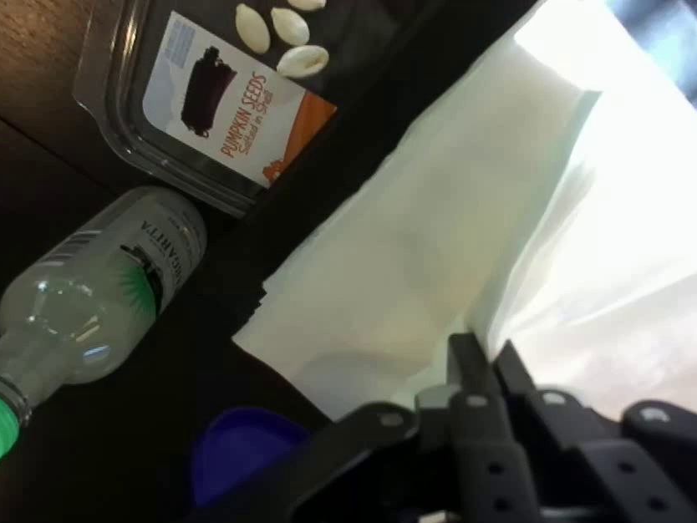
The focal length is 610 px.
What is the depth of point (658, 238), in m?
0.177
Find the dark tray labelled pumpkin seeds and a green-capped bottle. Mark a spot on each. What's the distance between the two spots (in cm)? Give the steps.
Dark tray labelled pumpkin seeds: at (237, 101), depth ≈ 26.9 cm
Green-capped bottle: at (94, 276), depth ≈ 22.0 cm
Difference across the image ≈ 8.9 cm
Depth difference = 26.9 − 22.0 = 4.9 cm
Straight-line distance = √(difference across the image² + depth difference²) = √(8.9² + 4.9²) = 10.2 cm
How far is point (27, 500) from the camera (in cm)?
40.5
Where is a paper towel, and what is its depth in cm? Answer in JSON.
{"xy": [671, 335], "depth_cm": 19.4}
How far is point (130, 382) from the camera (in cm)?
34.9
